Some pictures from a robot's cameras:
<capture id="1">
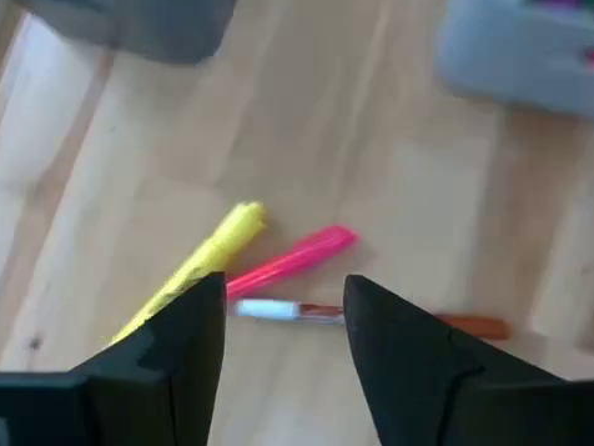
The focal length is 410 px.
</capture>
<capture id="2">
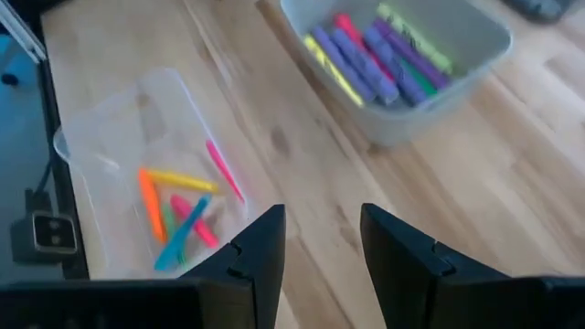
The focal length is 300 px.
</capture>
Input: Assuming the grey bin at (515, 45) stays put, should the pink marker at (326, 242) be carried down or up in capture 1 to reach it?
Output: up
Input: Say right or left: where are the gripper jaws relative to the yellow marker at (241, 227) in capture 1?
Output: right
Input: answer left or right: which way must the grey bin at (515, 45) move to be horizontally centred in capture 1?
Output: left
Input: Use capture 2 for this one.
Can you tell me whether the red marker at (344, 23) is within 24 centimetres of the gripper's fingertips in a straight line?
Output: no
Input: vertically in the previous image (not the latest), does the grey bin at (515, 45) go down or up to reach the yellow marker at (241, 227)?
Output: down
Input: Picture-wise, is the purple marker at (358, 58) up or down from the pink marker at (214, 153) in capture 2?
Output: up
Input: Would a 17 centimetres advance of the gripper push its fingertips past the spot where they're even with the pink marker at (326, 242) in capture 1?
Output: yes
